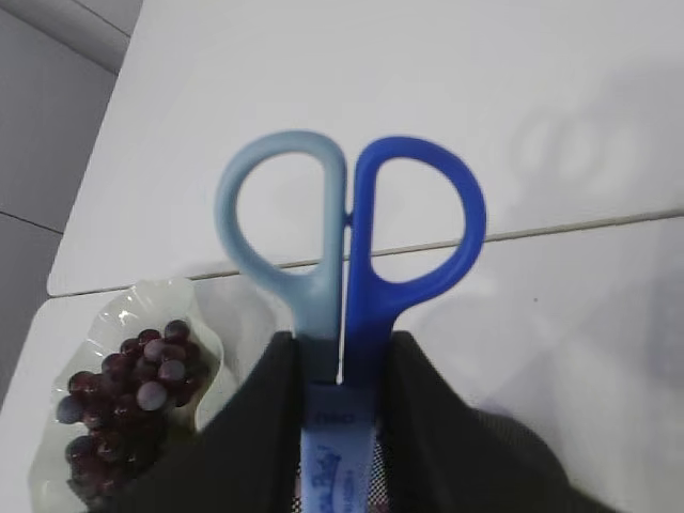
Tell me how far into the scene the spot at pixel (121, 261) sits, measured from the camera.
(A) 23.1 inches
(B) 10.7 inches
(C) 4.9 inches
(A) 23.1 inches

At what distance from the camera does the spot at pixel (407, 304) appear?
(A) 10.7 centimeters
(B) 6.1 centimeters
(A) 10.7 centimeters

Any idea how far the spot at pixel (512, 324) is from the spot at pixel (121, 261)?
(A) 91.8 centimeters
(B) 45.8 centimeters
(B) 45.8 centimeters

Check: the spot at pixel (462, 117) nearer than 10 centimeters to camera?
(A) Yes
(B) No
(B) No

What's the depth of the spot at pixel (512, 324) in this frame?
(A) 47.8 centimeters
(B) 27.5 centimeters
(B) 27.5 centimeters

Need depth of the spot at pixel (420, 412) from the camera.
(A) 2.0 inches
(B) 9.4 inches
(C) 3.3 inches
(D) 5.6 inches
(C) 3.3 inches

